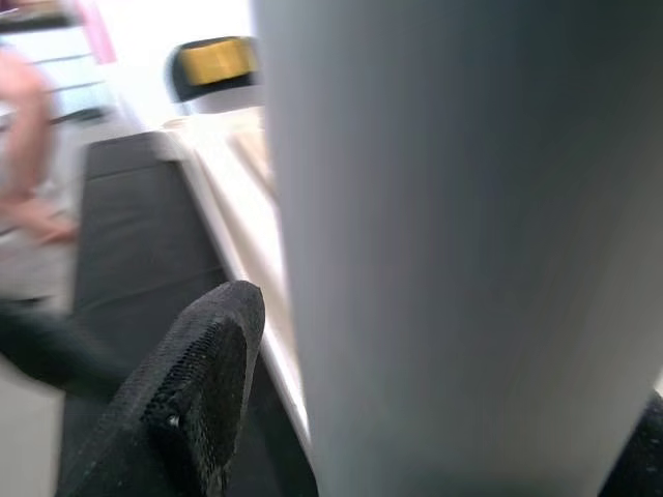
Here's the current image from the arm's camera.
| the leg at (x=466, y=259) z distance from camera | 45 millimetres |
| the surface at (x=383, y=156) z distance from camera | 41 millimetres |
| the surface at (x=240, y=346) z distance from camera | 81 millimetres |
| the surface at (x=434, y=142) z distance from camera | 39 millimetres |
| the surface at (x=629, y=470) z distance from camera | 58 millimetres |
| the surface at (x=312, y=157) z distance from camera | 51 millimetres |
